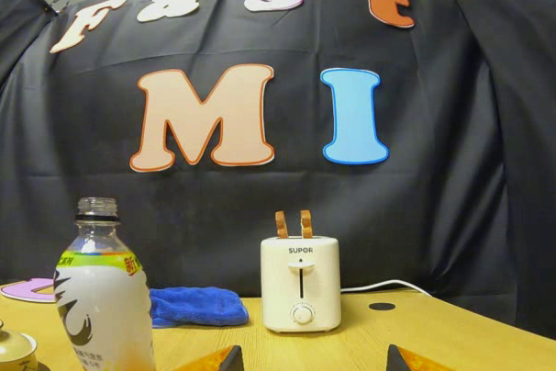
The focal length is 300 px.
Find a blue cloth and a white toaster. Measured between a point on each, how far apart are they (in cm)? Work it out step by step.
Blue cloth: pixel (181, 305), depth ≈ 47.3 cm
White toaster: pixel (299, 259), depth ≈ 44.7 cm
Offset across the image ≈ 24.1 cm
Depth offset = 47.3 - 44.7 = 2.6 cm
Total distance = sqrt(offset across the image^2 + depth offset^2) = sqrt(24.1^2 + 2.6^2) = 24.2 cm
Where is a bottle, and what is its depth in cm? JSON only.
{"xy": [99, 279], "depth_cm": 12.1}
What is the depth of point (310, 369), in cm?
32.5
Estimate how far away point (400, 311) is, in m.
0.562
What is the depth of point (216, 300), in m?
0.508
